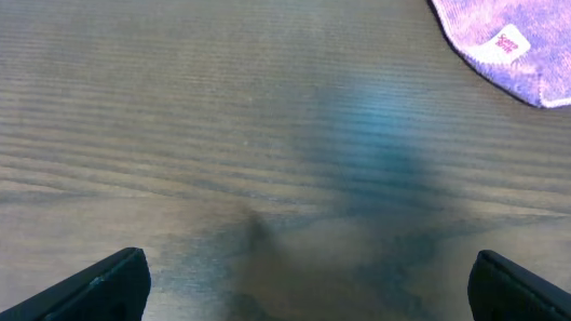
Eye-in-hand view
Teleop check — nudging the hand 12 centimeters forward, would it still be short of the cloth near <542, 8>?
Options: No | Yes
Yes
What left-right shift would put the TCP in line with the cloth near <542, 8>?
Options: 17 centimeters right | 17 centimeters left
17 centimeters right
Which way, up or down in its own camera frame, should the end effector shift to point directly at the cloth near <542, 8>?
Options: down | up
up
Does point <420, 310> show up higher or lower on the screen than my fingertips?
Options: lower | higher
lower
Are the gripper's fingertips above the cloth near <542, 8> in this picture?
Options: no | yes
no
